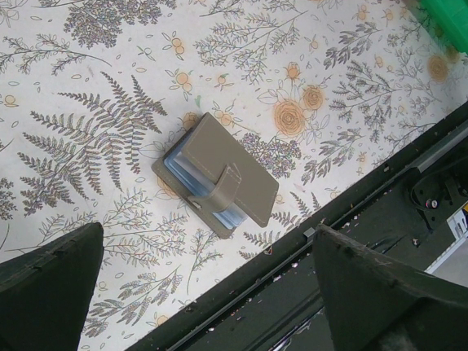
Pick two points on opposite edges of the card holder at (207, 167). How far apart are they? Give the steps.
Actual span ≈ 7.8 cm
Opposite edges: (194, 210), (250, 154)
Span in the image = sqrt((250 - 194)^2 + (210 - 154)^2) = 79 px
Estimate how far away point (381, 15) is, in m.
0.450
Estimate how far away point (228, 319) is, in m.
0.353
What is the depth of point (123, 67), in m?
0.329
